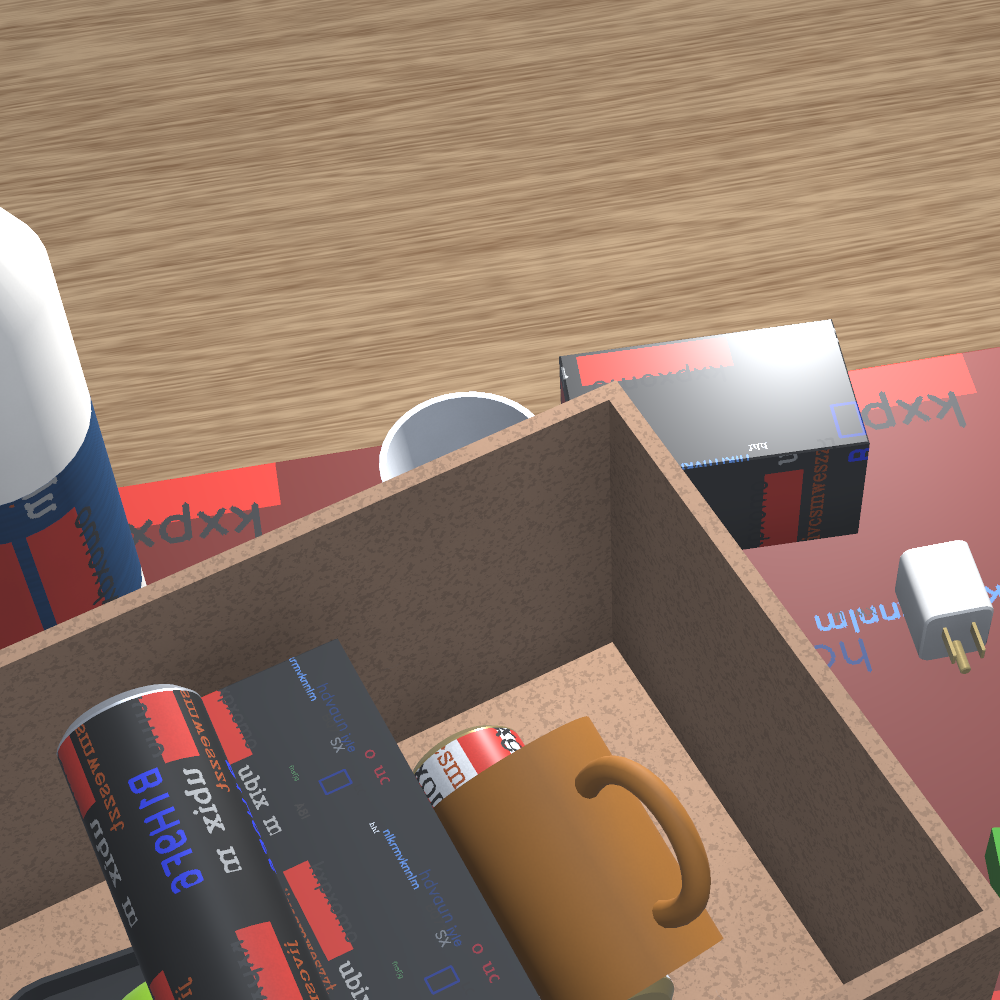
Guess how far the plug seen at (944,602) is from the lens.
0.966 meters
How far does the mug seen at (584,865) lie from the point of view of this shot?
0.787 meters
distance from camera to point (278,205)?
2.149 meters
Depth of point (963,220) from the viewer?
2.095 meters
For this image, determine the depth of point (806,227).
2.099 meters
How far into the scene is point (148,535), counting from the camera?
1.050 meters
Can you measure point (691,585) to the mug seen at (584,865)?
0.130 meters
